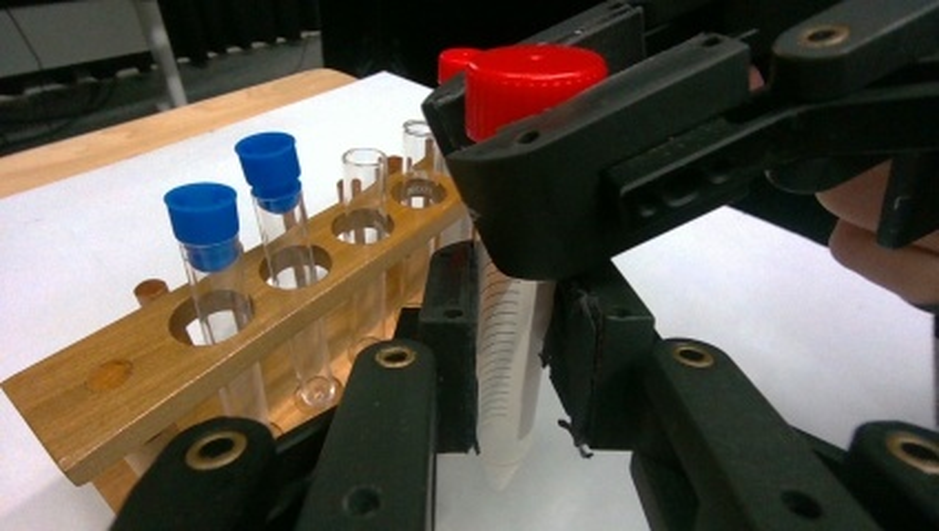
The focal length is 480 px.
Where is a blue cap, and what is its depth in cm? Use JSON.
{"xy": [264, 149], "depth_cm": 13.4}
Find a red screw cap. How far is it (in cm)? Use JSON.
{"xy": [525, 76], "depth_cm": 6.4}
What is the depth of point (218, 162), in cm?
35.3
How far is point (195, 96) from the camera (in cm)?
176.1
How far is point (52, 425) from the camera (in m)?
0.110
